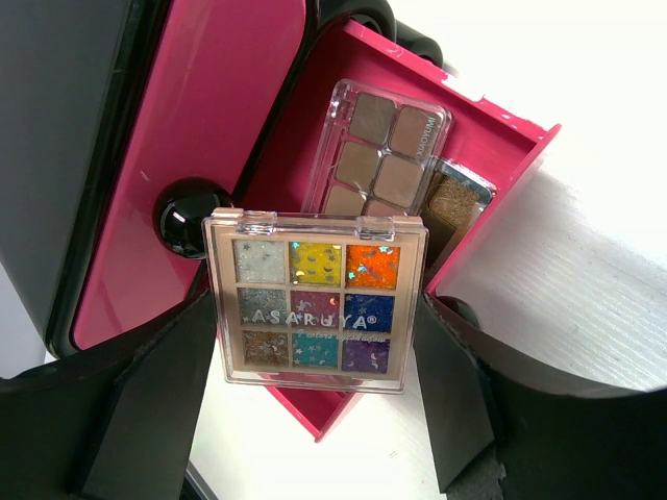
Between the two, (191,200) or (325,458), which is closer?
(191,200)

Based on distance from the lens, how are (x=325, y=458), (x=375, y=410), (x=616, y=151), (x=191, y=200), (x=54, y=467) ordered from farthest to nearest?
(x=325, y=458) → (x=375, y=410) → (x=616, y=151) → (x=191, y=200) → (x=54, y=467)

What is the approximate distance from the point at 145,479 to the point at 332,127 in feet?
0.487

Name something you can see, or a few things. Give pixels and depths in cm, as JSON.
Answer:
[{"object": "pink tray", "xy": [490, 146], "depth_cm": 16.0}, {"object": "small square multicoloured palette", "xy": [313, 260], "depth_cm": 13.5}, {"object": "long brown palette", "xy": [380, 150], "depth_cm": 17.3}]

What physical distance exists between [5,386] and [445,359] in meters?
0.093

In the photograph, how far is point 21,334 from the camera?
592 millimetres

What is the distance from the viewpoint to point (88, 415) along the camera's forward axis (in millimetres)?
69

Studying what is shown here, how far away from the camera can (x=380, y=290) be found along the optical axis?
13.9 centimetres

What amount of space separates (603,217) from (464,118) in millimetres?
101

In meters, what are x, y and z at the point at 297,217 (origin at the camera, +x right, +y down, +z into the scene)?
(-0.012, -0.013, 0.135)

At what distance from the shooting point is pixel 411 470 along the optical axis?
283mm

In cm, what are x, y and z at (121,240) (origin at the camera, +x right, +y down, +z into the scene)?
(-7.8, -0.6, 14.9)

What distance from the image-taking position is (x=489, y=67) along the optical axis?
0.746 feet

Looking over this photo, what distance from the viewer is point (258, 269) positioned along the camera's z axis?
0.455 ft

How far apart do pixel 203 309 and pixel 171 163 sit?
53 millimetres

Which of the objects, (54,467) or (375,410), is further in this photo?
(375,410)

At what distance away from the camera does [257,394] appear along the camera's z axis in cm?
36.8

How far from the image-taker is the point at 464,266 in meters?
0.247
